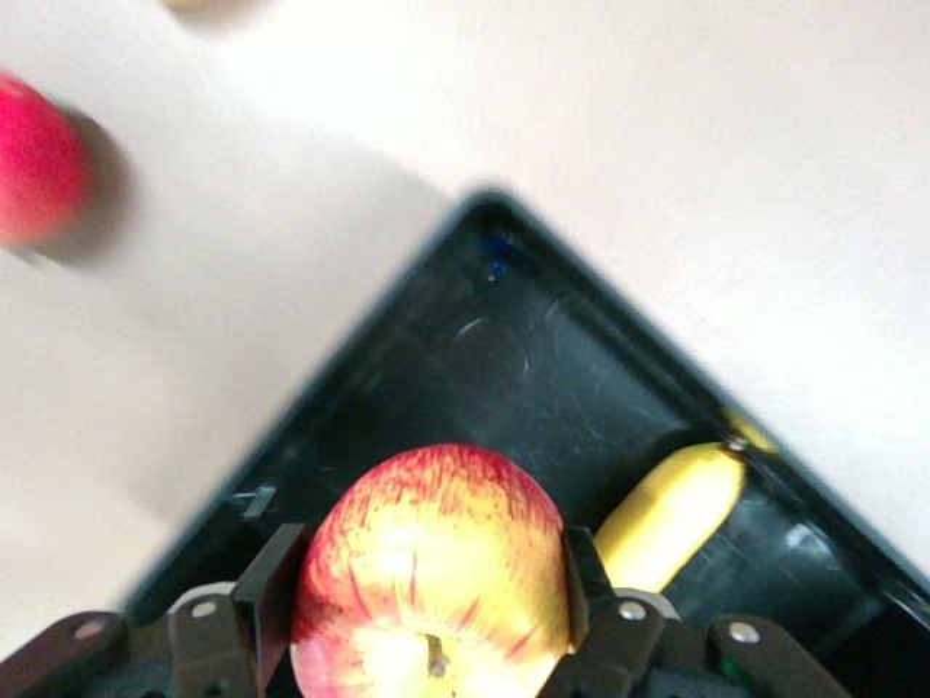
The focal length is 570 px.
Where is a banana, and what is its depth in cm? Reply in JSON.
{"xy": [670, 515], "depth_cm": 28.6}
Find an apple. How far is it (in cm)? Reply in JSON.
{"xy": [430, 589], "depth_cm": 12.0}
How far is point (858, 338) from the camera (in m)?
0.29
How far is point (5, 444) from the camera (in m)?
0.34
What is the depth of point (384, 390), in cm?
31.2
